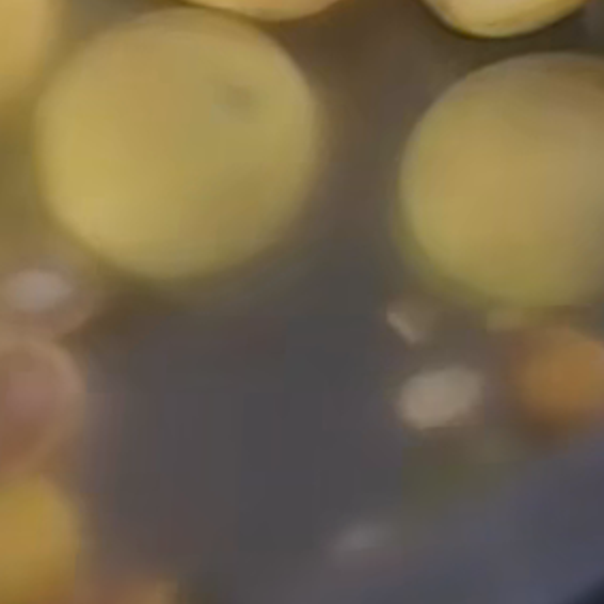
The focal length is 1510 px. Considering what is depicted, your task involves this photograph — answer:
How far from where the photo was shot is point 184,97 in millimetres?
342

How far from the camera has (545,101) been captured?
0.35 metres

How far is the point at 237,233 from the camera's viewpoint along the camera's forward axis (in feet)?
1.15

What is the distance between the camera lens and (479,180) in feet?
1.13

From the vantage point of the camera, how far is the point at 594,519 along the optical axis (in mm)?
283

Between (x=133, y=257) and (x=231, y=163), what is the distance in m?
0.03

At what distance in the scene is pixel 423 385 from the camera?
35.3cm

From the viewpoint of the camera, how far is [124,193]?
13.53 inches

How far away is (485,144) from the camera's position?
0.34 metres

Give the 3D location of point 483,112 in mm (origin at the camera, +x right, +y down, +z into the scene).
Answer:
(41, -43, 345)

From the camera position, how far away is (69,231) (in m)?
0.35

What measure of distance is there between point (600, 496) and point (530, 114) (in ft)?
0.32

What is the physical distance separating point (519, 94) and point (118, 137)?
9.3 cm

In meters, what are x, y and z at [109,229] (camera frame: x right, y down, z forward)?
(-0.044, -0.017, 0.345)

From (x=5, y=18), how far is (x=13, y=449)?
97 millimetres

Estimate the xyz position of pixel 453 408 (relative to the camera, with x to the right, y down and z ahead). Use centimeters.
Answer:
(3.4, 2.4, 34.6)
